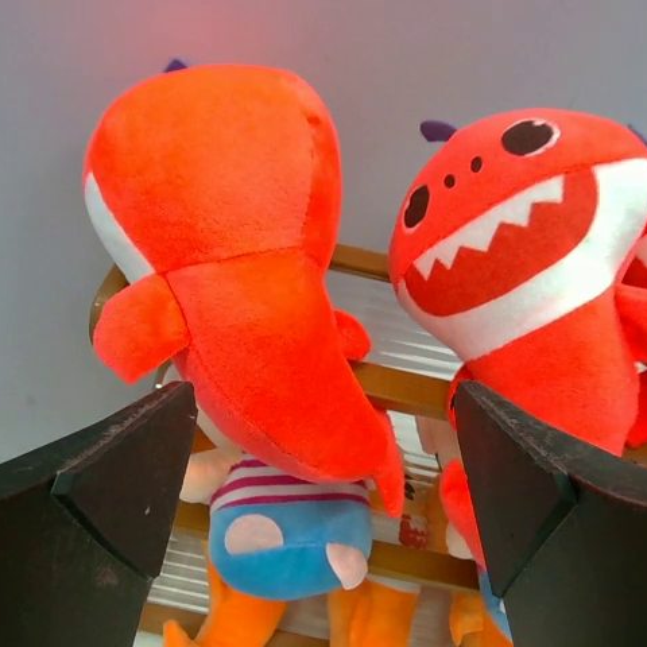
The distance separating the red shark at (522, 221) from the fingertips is 4.5 inches.
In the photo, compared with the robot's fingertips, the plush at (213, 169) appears higher.
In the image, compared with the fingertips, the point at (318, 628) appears lower.
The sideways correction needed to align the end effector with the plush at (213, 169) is 1.7 inches to the left.
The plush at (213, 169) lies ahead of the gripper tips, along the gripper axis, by 3.6 inches.
